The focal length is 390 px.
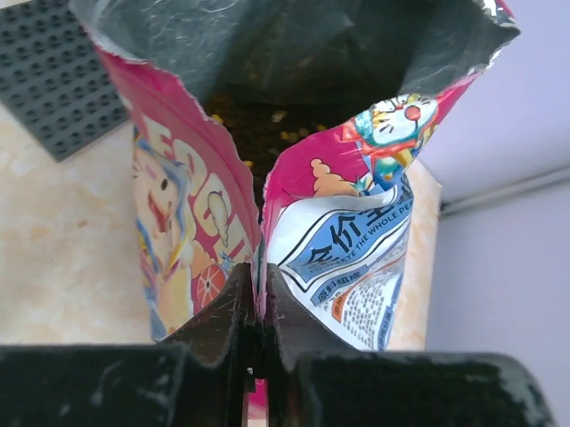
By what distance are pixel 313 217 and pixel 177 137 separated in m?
0.06

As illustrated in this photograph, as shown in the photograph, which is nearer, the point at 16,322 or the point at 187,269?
the point at 187,269

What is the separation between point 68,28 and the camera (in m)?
0.35

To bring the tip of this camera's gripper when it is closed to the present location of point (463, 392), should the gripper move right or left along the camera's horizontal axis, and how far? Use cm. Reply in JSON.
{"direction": "right", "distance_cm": 2.5}

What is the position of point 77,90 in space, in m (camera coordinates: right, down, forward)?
(-0.187, -0.111, 0.336)

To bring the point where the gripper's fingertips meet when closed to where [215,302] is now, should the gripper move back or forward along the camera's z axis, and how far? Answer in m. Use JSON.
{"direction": "back", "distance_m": 0.049}

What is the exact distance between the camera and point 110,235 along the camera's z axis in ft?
1.08

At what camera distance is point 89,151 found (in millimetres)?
338

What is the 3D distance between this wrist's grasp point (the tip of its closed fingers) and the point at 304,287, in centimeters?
2.8

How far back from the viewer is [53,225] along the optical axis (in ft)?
0.99

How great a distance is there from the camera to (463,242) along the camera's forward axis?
75.1 cm

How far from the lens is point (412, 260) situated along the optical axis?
64.1 cm

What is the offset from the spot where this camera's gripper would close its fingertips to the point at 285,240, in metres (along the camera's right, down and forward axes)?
(0.011, -0.011, 0.007)

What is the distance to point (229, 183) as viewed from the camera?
13.9 cm

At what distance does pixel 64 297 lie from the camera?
0.29 metres

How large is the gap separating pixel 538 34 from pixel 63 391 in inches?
26.47

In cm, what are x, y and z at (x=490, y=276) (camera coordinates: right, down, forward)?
(34.9, 10.7, 66.8)

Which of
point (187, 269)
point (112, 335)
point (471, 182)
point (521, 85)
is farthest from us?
point (471, 182)

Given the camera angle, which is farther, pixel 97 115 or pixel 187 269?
pixel 97 115

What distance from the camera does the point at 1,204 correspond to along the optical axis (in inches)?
11.07

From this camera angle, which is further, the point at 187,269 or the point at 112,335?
the point at 112,335

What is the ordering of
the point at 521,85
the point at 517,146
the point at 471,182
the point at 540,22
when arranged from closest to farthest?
the point at 540,22 → the point at 521,85 → the point at 517,146 → the point at 471,182

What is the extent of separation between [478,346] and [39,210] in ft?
2.04

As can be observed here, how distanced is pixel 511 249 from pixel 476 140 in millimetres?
198

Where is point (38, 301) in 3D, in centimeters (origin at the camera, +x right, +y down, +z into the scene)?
(-18.6, 6.6, 28.0)

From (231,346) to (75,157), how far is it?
12.50 inches

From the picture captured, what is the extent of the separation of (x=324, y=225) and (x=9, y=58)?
12.17 inches
